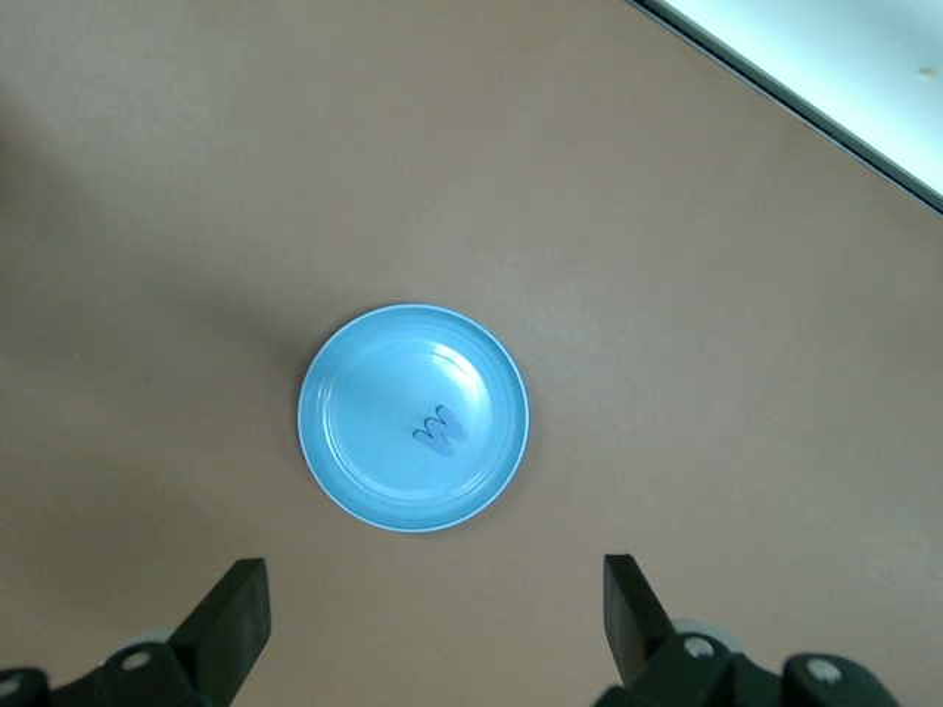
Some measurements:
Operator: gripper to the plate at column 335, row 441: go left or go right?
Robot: Left, no doubt.
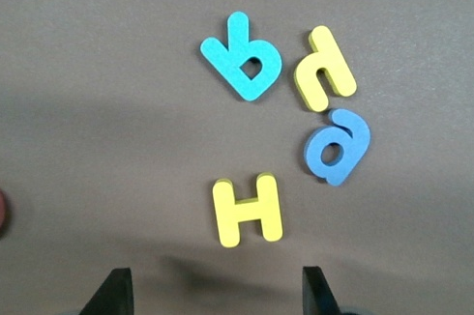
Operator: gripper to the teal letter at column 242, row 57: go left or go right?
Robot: Right, no doubt.
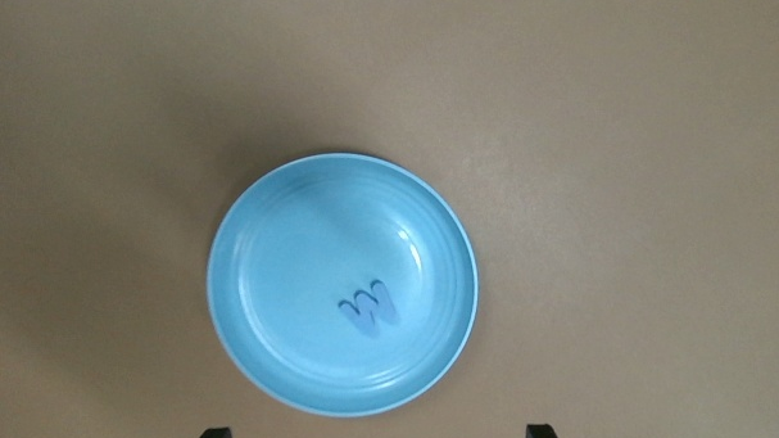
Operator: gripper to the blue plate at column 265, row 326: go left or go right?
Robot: Left, no doubt.
